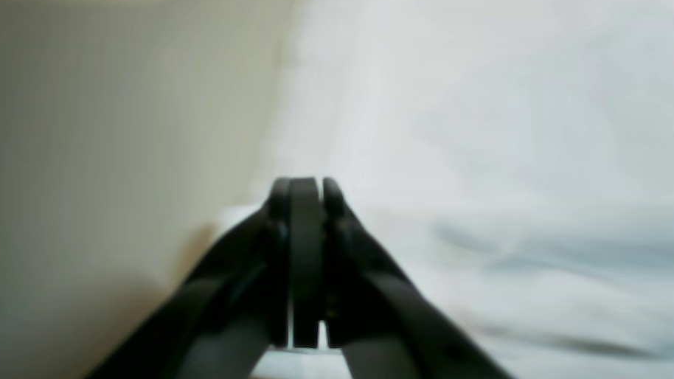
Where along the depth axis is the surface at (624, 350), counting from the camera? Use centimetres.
Around 17.6 centimetres.
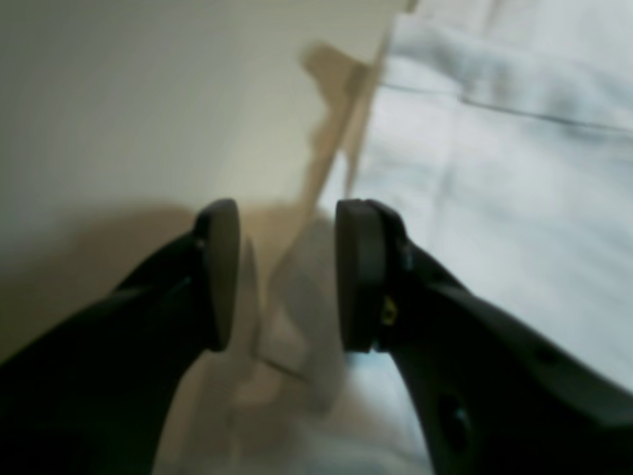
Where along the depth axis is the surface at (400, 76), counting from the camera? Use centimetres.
Around 16.0 centimetres.
